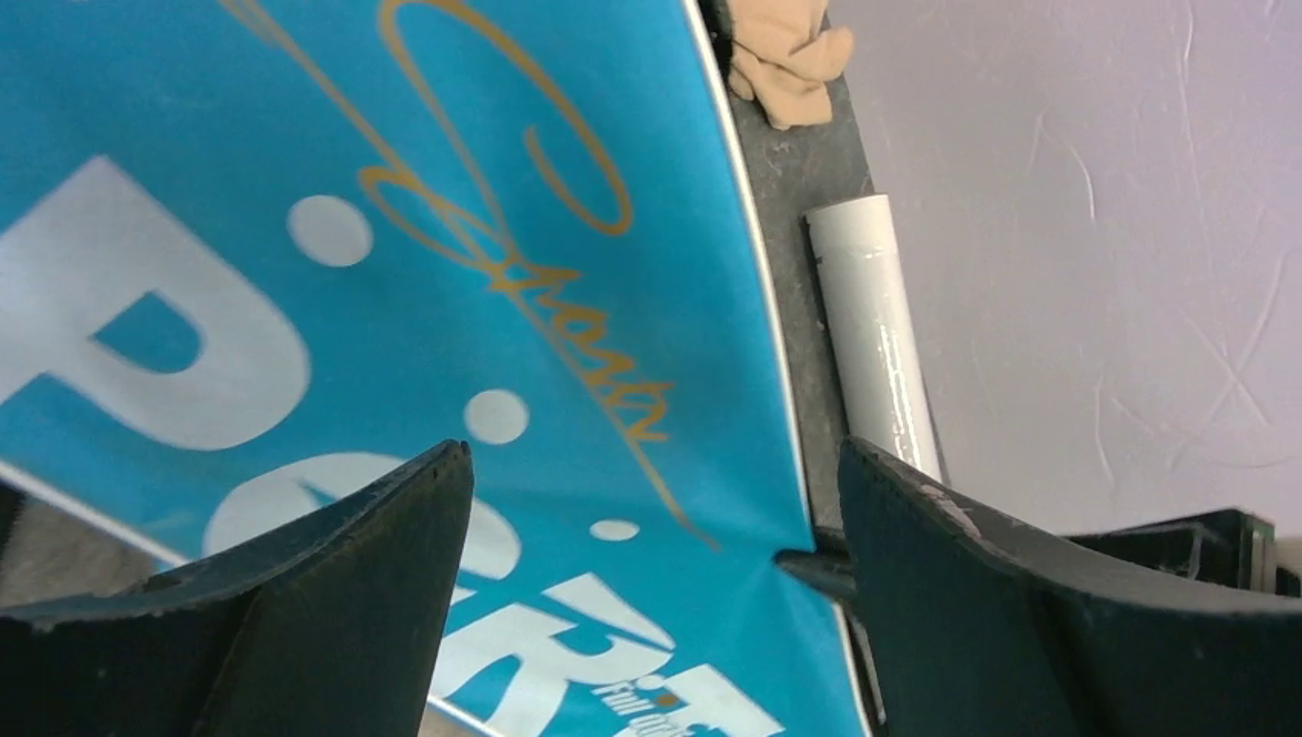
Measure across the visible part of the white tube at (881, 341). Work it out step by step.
Physical size ≈ 6.1 cm
Edge pixels: (836, 351), (913, 335)
Size in the image = √((913 − 836)² + (351 − 335)²) = 79 px
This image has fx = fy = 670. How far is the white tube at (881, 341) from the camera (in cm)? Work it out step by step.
Depth = focal length × physical size ÷ size in the image = 670 × 6.1 ÷ 79 = 51.7 cm
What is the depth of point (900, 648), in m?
0.110
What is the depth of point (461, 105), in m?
0.153
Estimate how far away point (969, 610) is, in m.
0.085
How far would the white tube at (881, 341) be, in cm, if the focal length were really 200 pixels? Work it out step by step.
Depth = focal length × physical size ÷ size in the image = 200 × 6.1 ÷ 79 = 15.4 cm
